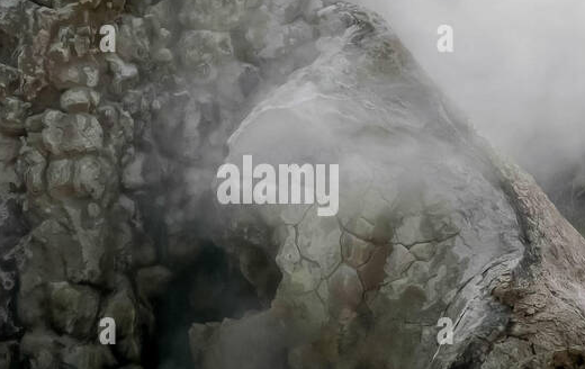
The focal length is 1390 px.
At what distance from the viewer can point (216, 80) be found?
6.67 metres

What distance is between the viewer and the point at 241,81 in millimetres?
6624

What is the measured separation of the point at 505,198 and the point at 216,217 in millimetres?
1563

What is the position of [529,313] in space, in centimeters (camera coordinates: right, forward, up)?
(83, 487, -45)

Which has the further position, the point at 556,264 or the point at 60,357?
the point at 60,357

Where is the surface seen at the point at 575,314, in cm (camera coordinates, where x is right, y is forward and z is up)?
(100, 492, -46)

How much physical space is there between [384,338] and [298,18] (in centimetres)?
181

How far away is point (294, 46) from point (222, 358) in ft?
4.87

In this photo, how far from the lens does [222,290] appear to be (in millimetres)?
6630

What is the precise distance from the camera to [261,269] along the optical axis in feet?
20.8

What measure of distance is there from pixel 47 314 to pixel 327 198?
171cm

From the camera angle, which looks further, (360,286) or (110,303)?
(110,303)

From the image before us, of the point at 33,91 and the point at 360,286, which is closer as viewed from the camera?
the point at 360,286

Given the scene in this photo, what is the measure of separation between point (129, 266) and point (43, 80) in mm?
975

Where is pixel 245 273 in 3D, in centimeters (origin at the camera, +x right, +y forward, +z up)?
(-21, 636, -41)

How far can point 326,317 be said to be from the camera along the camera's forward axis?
5637 millimetres

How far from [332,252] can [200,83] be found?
1485 mm

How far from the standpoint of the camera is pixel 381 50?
599 centimetres

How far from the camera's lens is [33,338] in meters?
6.53

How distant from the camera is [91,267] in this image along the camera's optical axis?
6550 mm

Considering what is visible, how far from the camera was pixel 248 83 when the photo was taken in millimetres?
6620
